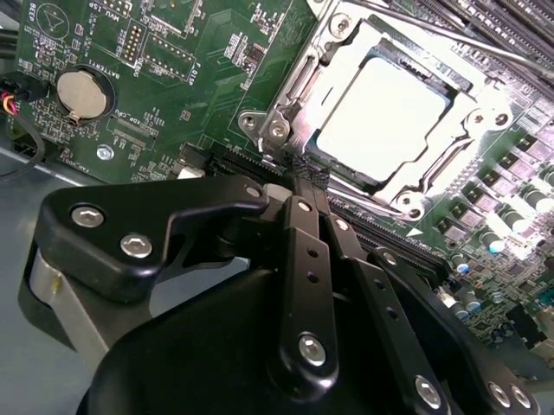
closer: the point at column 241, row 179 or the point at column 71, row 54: the point at column 241, row 179
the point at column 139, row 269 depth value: 6.7 centimetres
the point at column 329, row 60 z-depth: 13.2 centimetres
